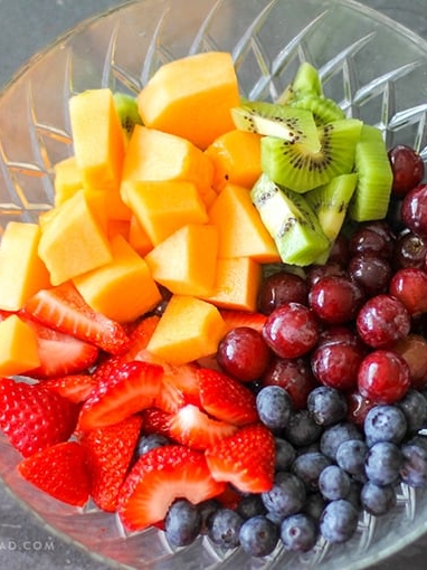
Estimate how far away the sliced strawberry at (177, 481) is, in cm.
24.0
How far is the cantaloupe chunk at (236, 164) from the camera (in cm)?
26.7
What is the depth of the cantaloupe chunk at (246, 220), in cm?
26.4
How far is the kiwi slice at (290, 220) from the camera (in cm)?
25.5
